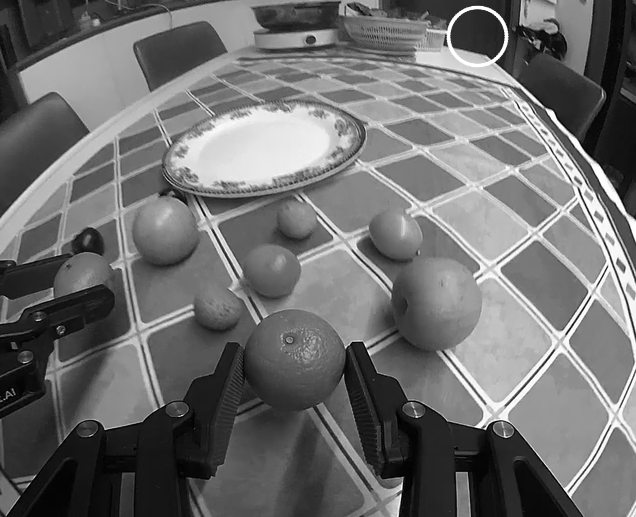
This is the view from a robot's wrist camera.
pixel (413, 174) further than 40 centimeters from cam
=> no
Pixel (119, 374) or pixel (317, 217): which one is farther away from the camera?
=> pixel (317, 217)
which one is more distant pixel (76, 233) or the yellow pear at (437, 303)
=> pixel (76, 233)
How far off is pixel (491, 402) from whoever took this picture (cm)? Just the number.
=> 13.8
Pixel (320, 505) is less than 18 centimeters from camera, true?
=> yes
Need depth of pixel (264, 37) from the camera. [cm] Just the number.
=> 69.3
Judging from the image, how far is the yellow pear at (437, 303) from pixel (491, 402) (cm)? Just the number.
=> 7.0
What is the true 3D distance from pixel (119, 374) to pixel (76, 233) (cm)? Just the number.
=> 18.1
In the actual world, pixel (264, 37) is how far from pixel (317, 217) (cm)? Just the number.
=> 74.9
